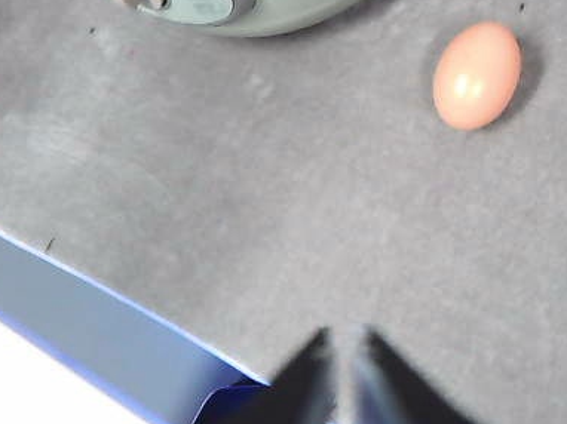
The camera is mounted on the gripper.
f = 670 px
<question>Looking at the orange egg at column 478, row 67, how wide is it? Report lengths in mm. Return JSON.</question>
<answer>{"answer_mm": 42}</answer>
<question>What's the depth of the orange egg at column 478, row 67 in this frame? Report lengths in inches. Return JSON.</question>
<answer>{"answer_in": 13.5}</answer>
